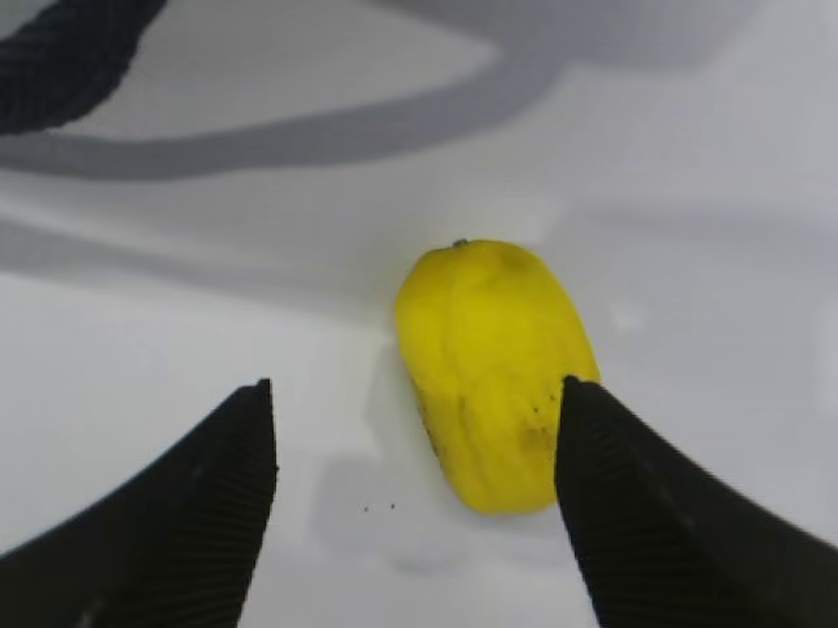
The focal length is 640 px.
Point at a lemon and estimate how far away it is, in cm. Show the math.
Position in the image: (490, 330)
Edges: (461, 241), (546, 507)
Apparent span = √((546 − 461)² + (507 − 241)²) = 279 px
True span ≈ 6.6 cm
Depth = focal length × true span ÷ apparent span = 640 × 6.6 ÷ 279 = 15.1 cm
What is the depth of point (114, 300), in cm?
16.3
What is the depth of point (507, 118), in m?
0.198
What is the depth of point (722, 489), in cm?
8.2
